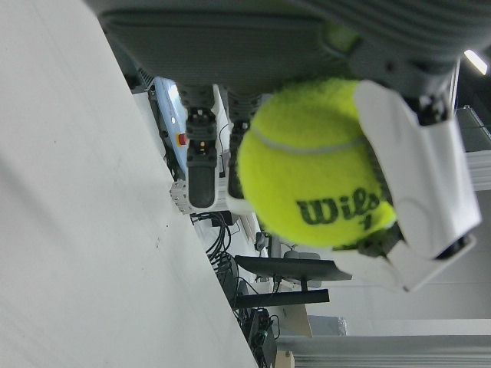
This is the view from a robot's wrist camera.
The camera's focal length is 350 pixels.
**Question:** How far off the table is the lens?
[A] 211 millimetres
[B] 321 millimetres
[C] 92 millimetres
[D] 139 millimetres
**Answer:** B

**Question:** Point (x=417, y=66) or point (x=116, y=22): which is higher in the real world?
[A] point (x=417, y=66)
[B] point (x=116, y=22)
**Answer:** A

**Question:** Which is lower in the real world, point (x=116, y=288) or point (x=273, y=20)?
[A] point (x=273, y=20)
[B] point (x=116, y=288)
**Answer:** B

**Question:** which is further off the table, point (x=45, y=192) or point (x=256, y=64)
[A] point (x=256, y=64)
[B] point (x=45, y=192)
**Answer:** A

